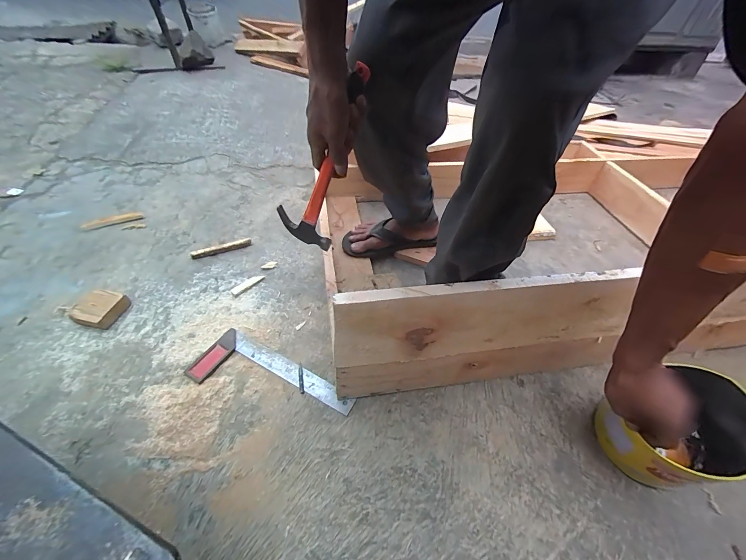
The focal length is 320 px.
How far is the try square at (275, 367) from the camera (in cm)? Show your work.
Opposite edges: (189, 366), (355, 401)
Physical span ≈ 31.4 cm
Apparent span = √((355 − 189)² + (401 − 366)²) = 170 px
Distance from the camera = focal length × physical span ÷ apparent span = 320 × 31.4 ÷ 170 = 59.1 cm
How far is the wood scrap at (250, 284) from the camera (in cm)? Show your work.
Opposite edges: (232, 295), (262, 275)
Physical span ≈ 8.5 cm
Apparent span = √((262 − 232)² + (295 − 275)²) = 36 px
Distance from the camera = focal length × physical span ÷ apparent span = 320 × 8.5 ÷ 36 = 75.6 cm
